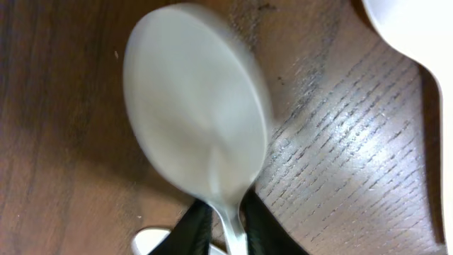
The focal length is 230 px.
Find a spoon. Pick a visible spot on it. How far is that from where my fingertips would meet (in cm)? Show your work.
Where the fingertips would meet: at (224, 210), depth ~ 9.5 cm
Spoon: at (199, 105), depth ~ 7.2 cm
Forward = object depth - fingertip depth = 7.2 - 9.5 = -2.3 cm
Right of the fingertips ~ -0.8 cm
Down from the fingertips ~ -4.1 cm
Distance = sqrt(forward**2 + right**2 + down**2) = sqrt((-2.3)**2 + (-0.8)**2 + (-4.1)**2) = 4.8 cm
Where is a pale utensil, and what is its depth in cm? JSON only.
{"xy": [413, 22], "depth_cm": 6.0}
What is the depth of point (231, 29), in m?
0.062
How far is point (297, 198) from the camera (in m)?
0.092
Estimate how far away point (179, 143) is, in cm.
7.8
